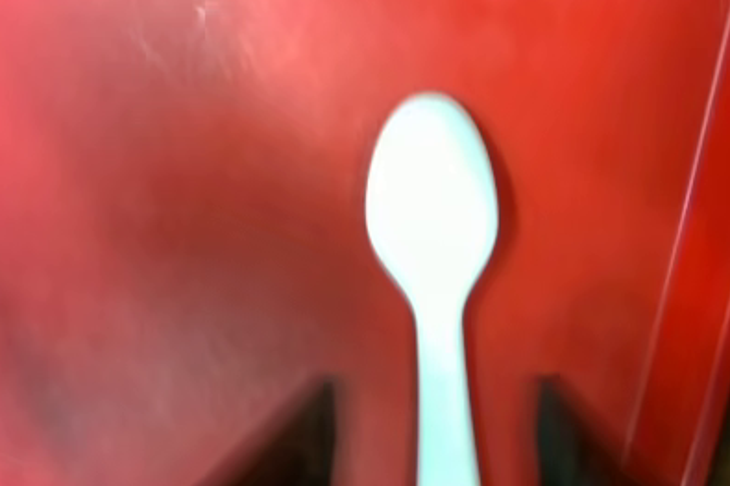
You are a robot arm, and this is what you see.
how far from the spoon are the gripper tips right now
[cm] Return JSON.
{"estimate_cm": 6.4}
